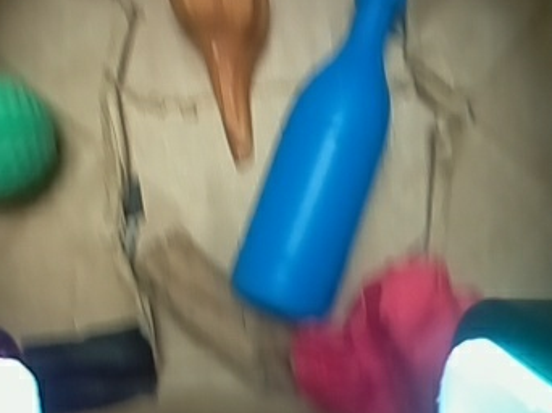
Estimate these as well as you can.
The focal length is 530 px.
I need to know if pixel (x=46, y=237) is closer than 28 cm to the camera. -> yes
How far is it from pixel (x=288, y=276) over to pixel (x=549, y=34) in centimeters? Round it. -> It comes to 12 cm.
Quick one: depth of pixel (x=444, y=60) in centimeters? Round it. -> It's roughly 19 cm from the lens.
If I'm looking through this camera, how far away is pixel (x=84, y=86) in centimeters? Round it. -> 18 cm.
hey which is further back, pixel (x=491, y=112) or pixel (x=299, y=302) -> Pixel (x=491, y=112) is further.
